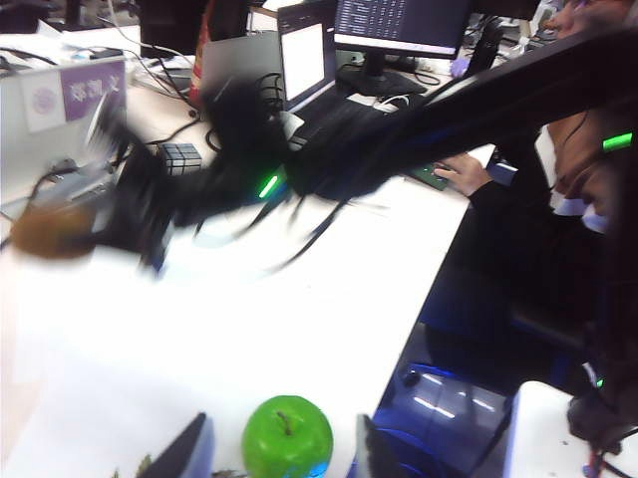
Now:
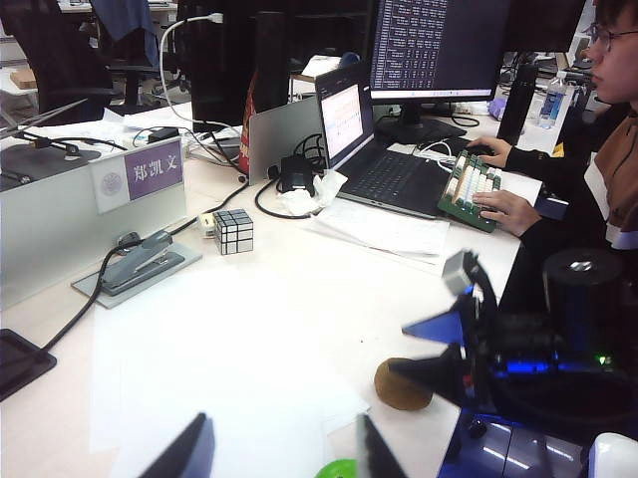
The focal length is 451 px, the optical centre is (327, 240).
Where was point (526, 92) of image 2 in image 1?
[489, 53]
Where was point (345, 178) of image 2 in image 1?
[301, 122]
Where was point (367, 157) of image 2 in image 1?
[326, 104]
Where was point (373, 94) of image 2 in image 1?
[337, 37]
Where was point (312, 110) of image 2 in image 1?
[272, 45]
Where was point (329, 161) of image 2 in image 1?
[286, 103]
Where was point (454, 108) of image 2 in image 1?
[417, 64]
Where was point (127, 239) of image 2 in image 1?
[61, 165]
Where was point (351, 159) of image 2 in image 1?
[310, 104]
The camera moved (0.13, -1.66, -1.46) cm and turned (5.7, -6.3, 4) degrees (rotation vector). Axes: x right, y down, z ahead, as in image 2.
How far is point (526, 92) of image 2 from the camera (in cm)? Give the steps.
Same point in image 1: (489, 53)
Lens distortion: small
With the camera's turn undone = (489, 53) rotated by (-5.7, 6.3, -4) degrees = (528, 84)
Disparity in y = 84 - 92 = -8 px, too small to triangulate
Depth by eye ~ 147.0 cm
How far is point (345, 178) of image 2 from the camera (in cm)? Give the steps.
Same point in image 1: (301, 122)
Lens distortion: small
With the camera's turn undone = (301, 122) rotated by (-5.7, 6.3, -4) degrees = (344, 169)
Disparity in y = 169 - 178 = -9 px, too small to triangulate
Depth by eye ~ 95.7 cm
